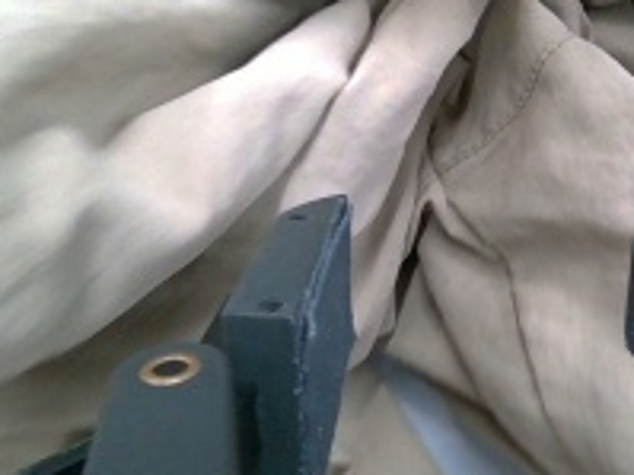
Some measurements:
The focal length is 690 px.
Query: The surface at (x=329, y=81): less than 6.6 centimeters from camera? Write 1 for yes and 0 for no.
Result: 0
Query: How far apart, point to point, are the surface at (x=364, y=132) and the surface at (x=329, y=81), in centimeters? Answer in a sentence.
Result: I get 1.3 centimeters.
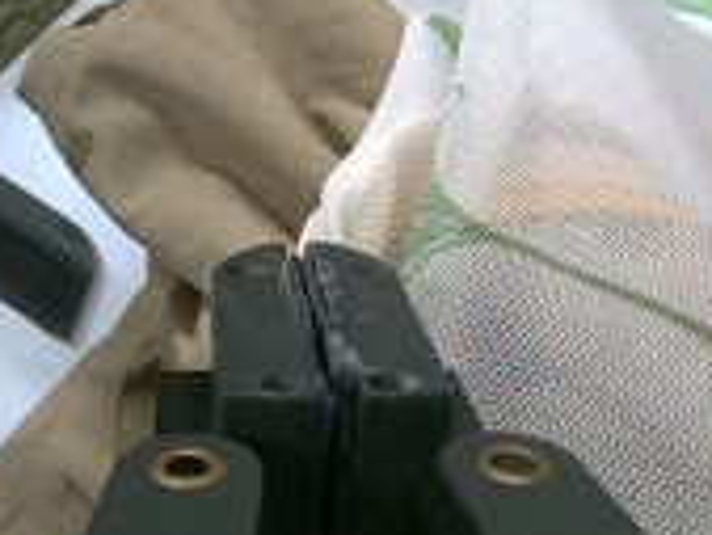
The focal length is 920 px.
Query: The surface at (x=313, y=448): less than 3 centimeters from camera? Write 1 for yes and 0 for no.
Result: 0
Query: How far apart, point to point, are the surface at (x=313, y=448) and the surface at (x=40, y=339), in centimeters? Answer in a sentence.
Result: I get 24.7 centimeters.
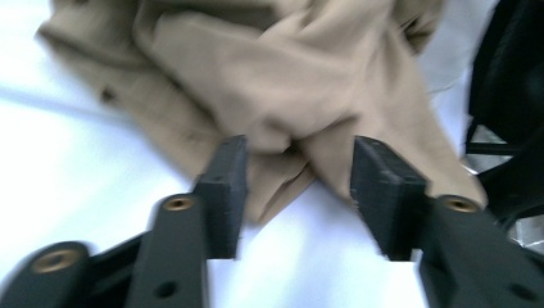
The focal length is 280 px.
Query: The surface at (x=175, y=16): less than 20 centimeters from camera? Write 1 for yes and 0 for no.
Result: 1
Query: How far apart, point to point, are the surface at (x=98, y=113) and the surface at (x=187, y=50), in centimeters? Answer in a sentence.
Result: I get 6.3 centimeters.
